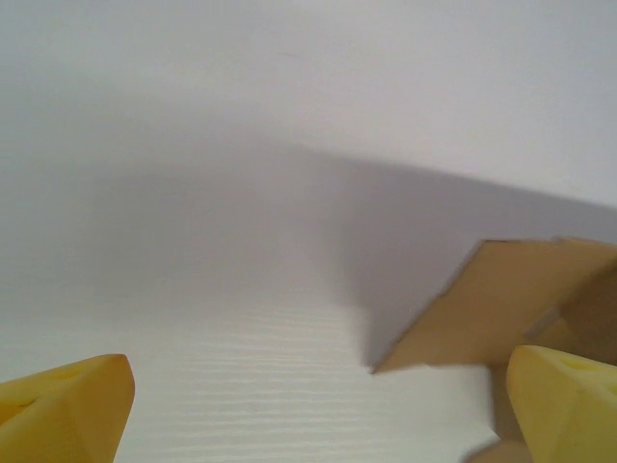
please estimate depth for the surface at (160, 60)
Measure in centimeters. Depth: 19 cm.
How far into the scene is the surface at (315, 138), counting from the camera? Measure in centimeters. The surface at (315, 138) sits about 22 cm away.
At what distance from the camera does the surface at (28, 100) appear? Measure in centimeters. I'd estimate 17 cm.
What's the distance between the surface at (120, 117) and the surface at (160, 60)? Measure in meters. Somewhere around 0.04 m.
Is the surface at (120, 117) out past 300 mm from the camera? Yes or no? No
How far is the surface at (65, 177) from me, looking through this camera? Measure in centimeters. The depth is 16 cm.
